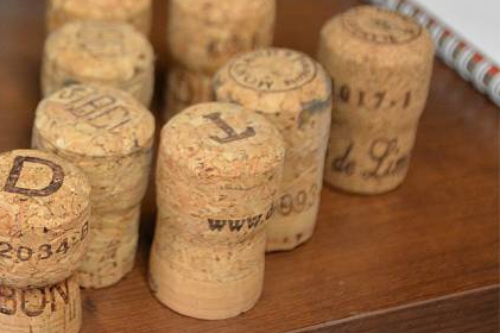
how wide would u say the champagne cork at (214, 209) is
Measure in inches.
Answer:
1.1 inches
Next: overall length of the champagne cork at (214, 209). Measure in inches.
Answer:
2.0 inches
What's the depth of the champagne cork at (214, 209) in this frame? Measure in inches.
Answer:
17.1 inches
